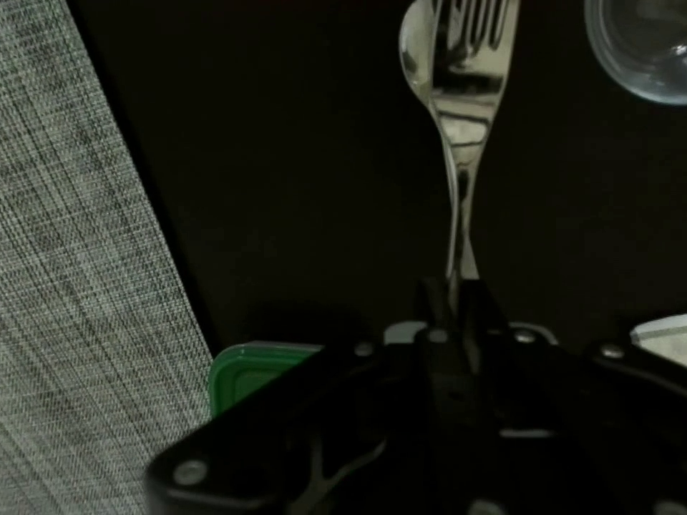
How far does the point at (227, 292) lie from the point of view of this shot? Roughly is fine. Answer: Approx. 0.33 m
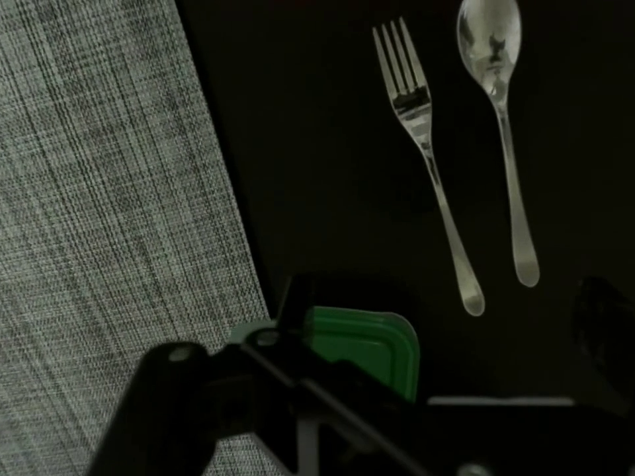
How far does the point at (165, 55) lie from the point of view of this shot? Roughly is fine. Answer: Approx. 0.29 m
